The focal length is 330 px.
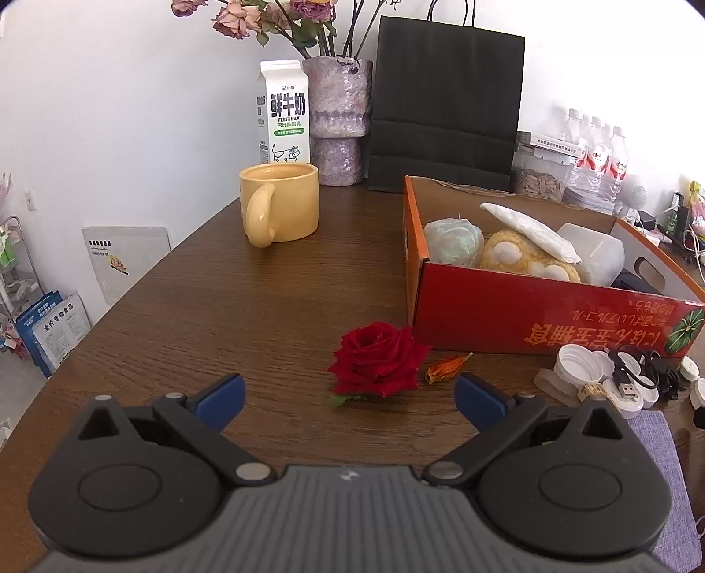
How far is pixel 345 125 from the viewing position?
1.654 feet

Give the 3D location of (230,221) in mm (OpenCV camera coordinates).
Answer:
(-167, -102, 429)

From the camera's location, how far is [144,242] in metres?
0.834

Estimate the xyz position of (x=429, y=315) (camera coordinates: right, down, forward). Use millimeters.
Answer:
(52, 14, 212)

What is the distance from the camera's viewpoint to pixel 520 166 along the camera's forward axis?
50.5 cm

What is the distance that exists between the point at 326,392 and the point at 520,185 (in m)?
0.518

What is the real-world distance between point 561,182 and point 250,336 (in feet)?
1.899

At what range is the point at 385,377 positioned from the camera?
0.180 m

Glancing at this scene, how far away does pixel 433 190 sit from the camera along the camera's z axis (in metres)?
0.380

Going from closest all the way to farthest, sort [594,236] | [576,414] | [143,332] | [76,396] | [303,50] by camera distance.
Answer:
[576,414] < [76,396] < [143,332] < [594,236] < [303,50]

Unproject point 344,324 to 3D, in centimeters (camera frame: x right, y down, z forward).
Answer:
(-0.4, 2.3, 25.5)

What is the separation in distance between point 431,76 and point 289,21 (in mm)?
260

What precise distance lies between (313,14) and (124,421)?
524 mm

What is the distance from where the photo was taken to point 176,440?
7.1 centimetres

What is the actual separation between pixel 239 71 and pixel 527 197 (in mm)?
617

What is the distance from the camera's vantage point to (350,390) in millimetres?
184

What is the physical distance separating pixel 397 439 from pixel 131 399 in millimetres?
173

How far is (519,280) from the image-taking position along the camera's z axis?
187 mm

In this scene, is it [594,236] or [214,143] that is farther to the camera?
[214,143]

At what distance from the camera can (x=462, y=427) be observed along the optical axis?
0.176 metres

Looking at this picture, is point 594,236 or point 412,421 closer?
point 412,421

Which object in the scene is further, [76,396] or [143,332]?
[143,332]

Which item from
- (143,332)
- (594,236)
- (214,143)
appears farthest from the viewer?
(214,143)
